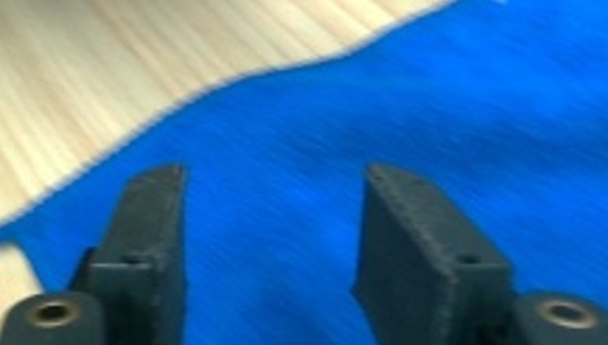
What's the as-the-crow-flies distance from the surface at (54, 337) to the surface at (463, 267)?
About 47 millimetres apart.
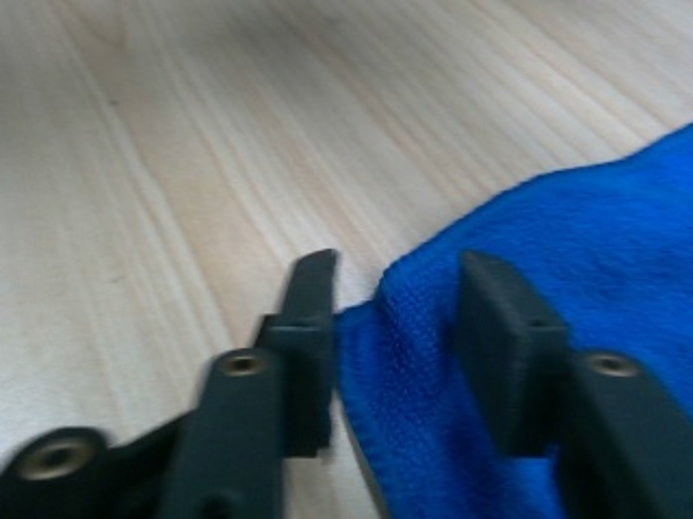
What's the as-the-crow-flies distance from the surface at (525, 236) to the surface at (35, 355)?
About 117 millimetres apart.
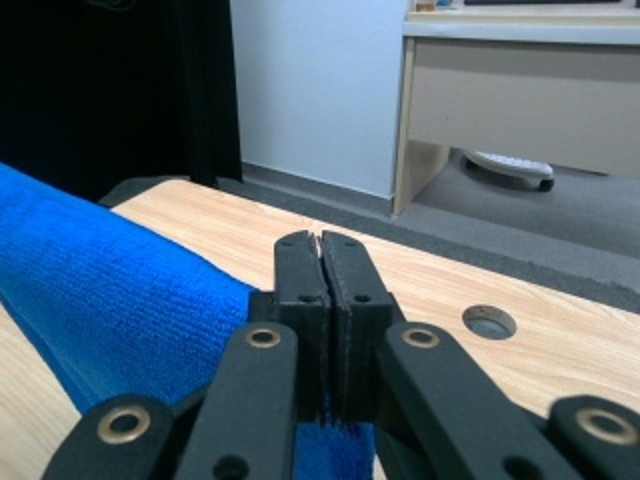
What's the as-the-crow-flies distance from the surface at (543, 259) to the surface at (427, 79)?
About 707 millimetres apart.
